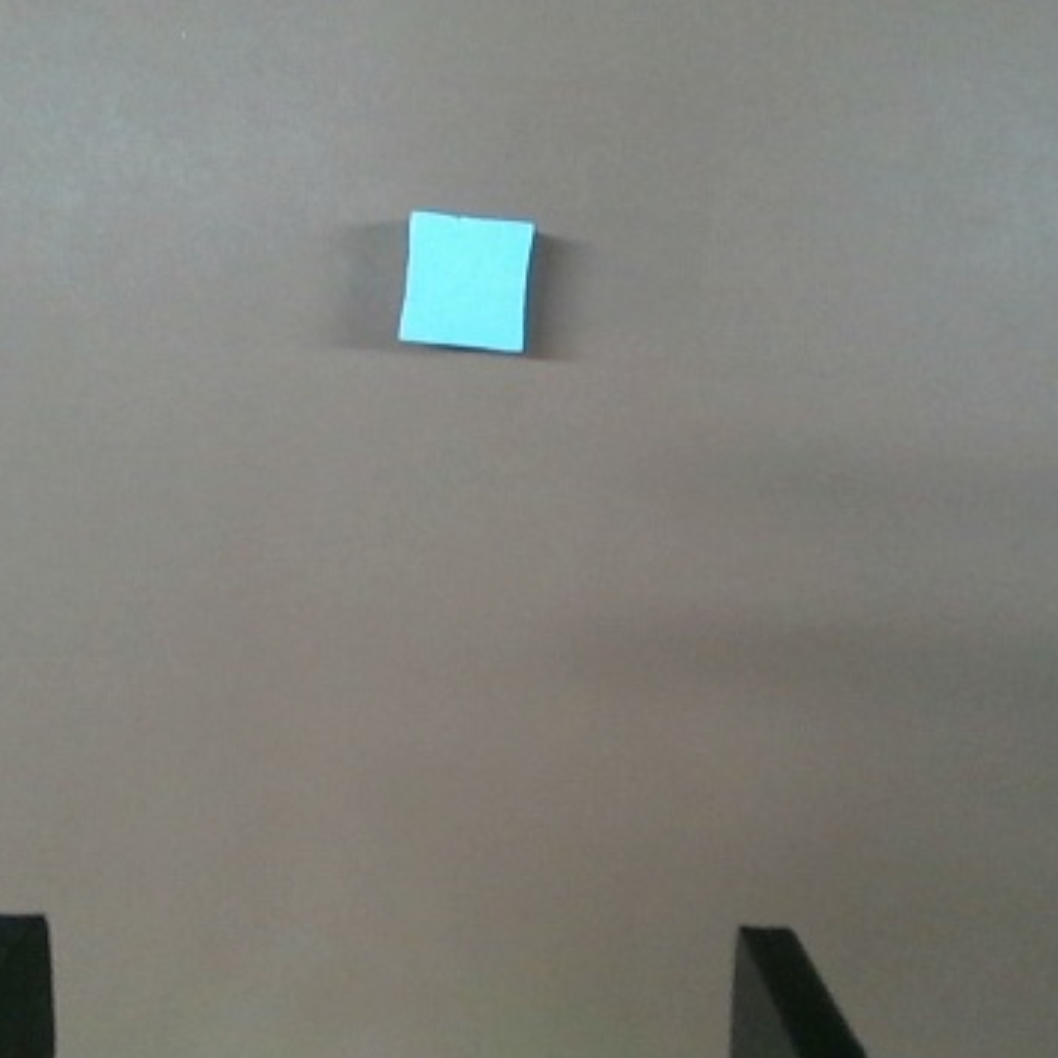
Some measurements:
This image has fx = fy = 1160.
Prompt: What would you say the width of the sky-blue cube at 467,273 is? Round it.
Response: 6 cm

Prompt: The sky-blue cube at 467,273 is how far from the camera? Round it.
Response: 55 cm

